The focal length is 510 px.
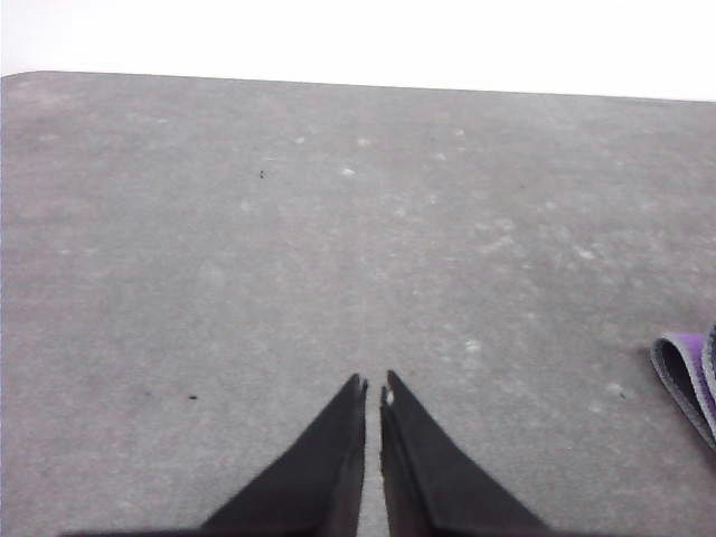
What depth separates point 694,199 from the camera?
0.474 m

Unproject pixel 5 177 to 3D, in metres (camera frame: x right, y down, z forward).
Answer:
(-0.304, -0.075, 0.422)

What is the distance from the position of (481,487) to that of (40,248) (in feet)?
1.186

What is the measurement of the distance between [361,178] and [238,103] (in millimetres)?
233

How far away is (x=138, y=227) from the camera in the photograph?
373mm

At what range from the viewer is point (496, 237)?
0.397 metres

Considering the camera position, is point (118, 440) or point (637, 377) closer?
point (118, 440)

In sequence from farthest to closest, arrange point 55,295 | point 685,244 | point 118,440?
1. point 685,244
2. point 55,295
3. point 118,440

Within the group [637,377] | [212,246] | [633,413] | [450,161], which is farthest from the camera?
[450,161]

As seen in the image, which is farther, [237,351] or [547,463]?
[237,351]

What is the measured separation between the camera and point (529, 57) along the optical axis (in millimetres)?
691

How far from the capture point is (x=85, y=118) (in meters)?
0.537

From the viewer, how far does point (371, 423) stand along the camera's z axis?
4.58 inches

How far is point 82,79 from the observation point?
64.0cm

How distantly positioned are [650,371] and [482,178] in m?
0.247

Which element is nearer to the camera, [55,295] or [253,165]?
[55,295]

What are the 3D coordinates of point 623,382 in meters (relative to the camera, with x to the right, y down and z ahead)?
(0.138, 0.063, 0.281)

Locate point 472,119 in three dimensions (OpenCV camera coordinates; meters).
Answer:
(0.121, -0.180, 0.617)

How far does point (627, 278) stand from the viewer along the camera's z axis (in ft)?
1.193

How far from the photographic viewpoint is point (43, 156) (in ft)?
1.498

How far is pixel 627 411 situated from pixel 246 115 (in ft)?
1.578

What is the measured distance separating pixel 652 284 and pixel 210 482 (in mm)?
311

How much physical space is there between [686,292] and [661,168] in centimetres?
22.6
